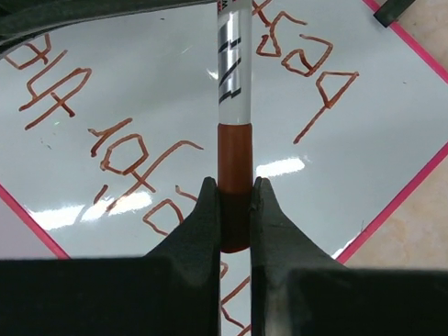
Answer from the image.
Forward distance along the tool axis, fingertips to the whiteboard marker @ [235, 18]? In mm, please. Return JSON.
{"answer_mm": 16}
